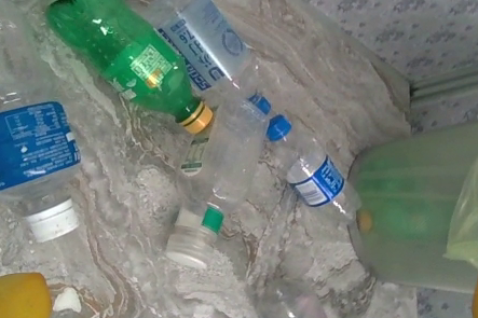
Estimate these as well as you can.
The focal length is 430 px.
### If a push sent the green bottle @ (124, 55) sliding away from the blue-labelled bottle @ (22, 152), which direction would it head from the camera's viewpoint, left or right?
Right

### Scanning this photo from bottom to top, which of the green bottle @ (124, 55) or the blue-labelled bottle @ (22, 152) do you reach last?
The green bottle

### After a vertical flip of this frame, where would the blue-labelled bottle @ (22, 152) appear: left or right?
Left

### Of the two sideways gaps around the green bottle @ (124, 55), is the gap to the left border the smaller one?
Yes

